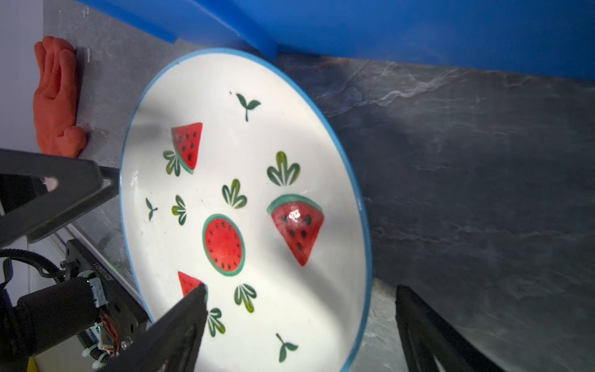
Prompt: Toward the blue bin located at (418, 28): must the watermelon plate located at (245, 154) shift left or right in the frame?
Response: right

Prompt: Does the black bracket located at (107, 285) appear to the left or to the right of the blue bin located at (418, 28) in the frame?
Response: left

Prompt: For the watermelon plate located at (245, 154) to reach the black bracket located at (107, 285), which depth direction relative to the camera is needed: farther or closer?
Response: farther

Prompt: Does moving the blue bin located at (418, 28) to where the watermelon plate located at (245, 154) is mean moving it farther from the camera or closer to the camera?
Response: farther

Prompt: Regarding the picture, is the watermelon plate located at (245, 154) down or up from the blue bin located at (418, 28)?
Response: down

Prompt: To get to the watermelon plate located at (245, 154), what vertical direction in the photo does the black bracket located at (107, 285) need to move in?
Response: up

